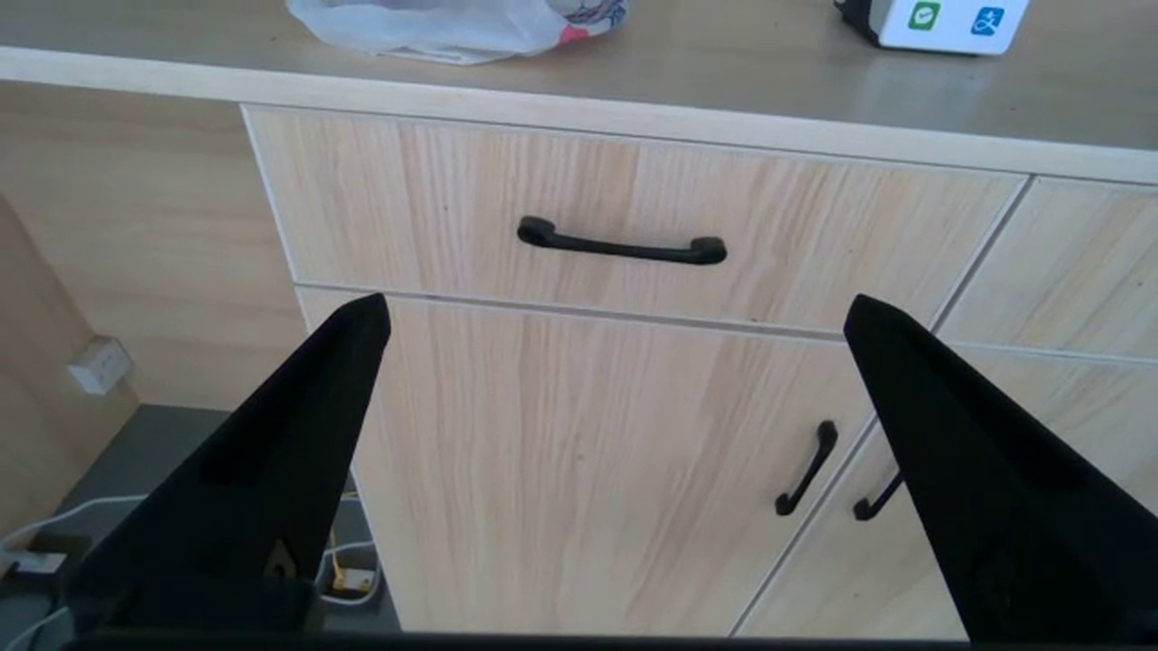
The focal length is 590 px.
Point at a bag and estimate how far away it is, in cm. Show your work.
Pixel: (440, 29)
Opposite edges: (312, 31), (607, 31)
Span in pixels = 607 - 312 = 295 px
Real span ≈ 17.1 cm
Distance = focal length × real span / span in pixels = 590 × 17.1 / 295 = 34.2 cm
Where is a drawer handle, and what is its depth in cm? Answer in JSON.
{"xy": [865, 509], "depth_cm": 55.7}
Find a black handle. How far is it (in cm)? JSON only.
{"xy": [706, 252], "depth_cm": 36.0}
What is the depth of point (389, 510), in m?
0.634
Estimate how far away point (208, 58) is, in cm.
32.3
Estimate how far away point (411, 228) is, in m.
0.379
